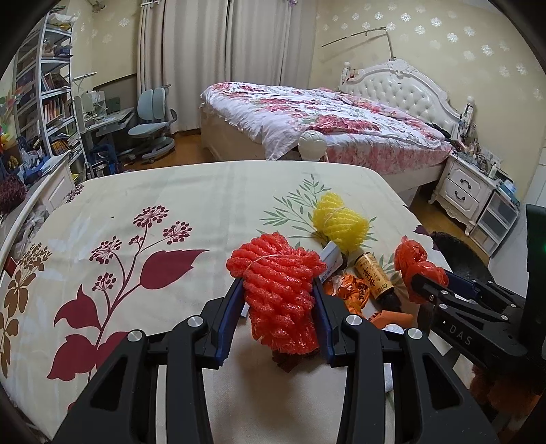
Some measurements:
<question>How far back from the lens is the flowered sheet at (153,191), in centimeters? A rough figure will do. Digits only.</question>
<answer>32</answer>
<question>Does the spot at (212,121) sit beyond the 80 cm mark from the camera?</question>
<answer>yes</answer>
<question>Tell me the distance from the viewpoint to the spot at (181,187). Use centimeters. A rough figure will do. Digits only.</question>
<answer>34</answer>
